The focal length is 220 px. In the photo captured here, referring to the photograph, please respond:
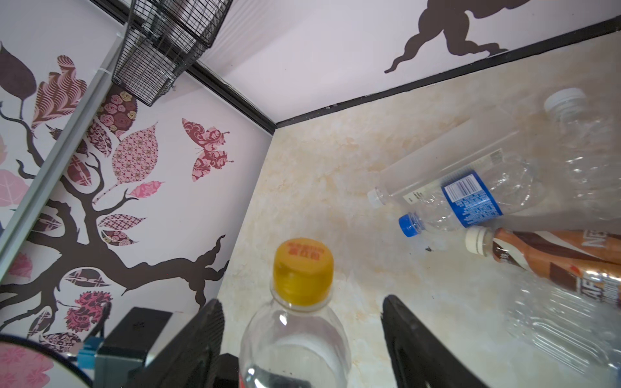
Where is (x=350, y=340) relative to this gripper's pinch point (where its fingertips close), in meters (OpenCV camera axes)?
(0.079, 0.181, 0.249)

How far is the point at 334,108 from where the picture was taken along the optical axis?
61.4cm

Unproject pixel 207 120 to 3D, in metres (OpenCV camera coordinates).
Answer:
(-0.295, -0.187, 0.688)

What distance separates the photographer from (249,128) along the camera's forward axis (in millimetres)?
787

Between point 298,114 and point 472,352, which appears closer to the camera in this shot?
point 472,352

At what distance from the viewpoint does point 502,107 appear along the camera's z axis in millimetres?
321

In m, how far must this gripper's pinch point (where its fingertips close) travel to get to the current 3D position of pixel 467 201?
0.264

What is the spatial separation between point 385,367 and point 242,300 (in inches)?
14.68

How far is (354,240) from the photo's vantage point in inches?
16.03

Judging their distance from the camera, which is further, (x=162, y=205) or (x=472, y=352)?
(x=162, y=205)

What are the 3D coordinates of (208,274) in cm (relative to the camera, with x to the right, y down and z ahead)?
(-29.7, 27.1, 69.8)

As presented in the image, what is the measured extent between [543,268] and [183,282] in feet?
2.484

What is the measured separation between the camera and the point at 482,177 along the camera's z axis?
261 millimetres

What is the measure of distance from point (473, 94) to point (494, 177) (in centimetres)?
17.6

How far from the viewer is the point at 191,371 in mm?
71

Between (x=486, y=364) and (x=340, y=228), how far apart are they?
0.834 feet

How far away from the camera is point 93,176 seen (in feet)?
1.678

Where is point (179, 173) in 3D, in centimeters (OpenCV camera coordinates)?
(-35.6, -3.0, 63.6)

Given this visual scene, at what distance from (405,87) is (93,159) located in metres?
0.728

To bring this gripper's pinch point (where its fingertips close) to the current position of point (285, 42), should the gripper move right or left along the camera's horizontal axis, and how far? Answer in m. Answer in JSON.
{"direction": "left", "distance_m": 0.036}

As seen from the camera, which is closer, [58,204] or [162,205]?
[58,204]

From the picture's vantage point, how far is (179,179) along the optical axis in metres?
0.636

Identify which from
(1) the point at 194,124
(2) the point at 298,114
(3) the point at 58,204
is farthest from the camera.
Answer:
(2) the point at 298,114

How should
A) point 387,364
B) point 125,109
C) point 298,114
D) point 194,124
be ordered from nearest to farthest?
1. point 387,364
2. point 125,109
3. point 194,124
4. point 298,114

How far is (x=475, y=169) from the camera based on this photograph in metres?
0.276

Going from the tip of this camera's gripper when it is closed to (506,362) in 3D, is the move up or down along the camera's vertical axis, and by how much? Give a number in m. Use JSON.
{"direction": "down", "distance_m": 0.126}

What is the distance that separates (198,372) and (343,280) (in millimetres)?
347
